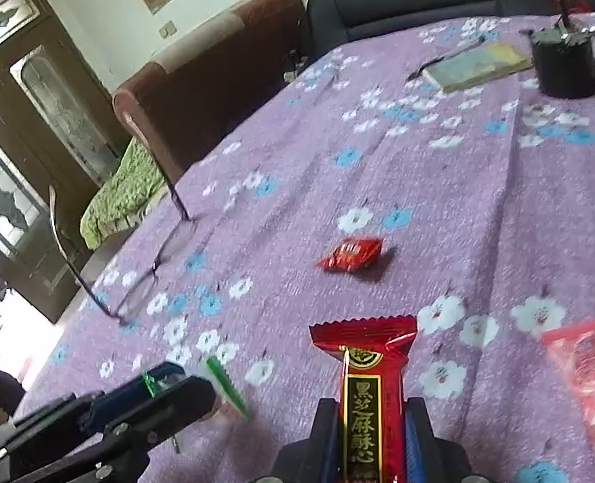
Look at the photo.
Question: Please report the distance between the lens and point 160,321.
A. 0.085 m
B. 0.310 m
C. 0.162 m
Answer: B.

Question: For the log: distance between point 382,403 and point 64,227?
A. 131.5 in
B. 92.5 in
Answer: A.

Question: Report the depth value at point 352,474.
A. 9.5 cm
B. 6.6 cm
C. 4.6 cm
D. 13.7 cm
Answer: A.

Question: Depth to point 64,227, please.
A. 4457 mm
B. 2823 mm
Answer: B.

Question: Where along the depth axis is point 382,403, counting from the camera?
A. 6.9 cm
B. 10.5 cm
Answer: B.

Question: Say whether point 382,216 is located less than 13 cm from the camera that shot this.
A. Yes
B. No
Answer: B.

